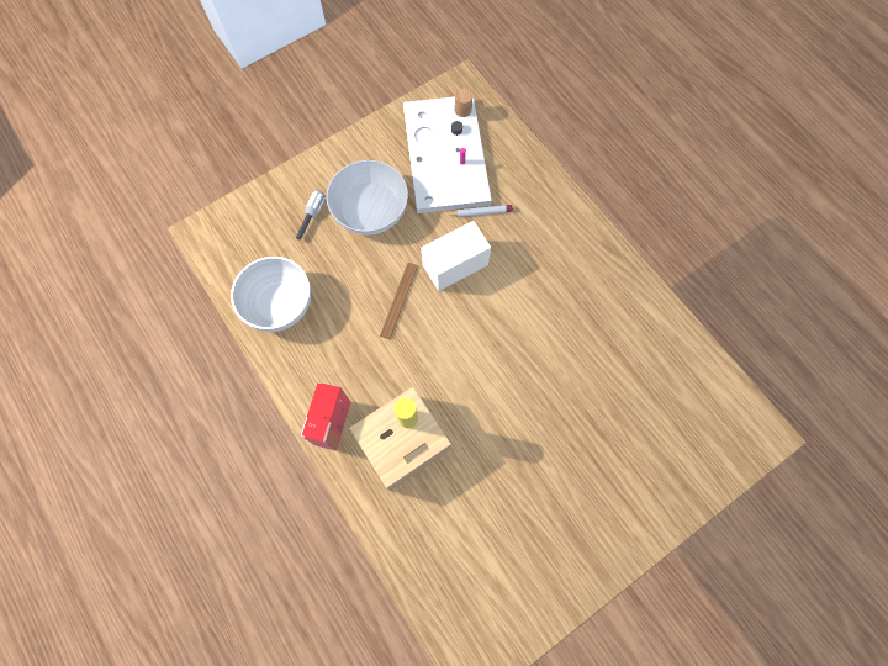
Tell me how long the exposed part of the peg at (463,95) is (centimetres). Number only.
3.2

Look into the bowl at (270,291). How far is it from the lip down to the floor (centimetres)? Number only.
3.9

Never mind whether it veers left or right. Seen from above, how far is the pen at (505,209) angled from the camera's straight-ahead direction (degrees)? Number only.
84

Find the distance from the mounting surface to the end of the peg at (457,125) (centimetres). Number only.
1.1

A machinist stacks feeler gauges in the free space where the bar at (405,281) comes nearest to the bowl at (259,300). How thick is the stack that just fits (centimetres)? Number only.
10.4

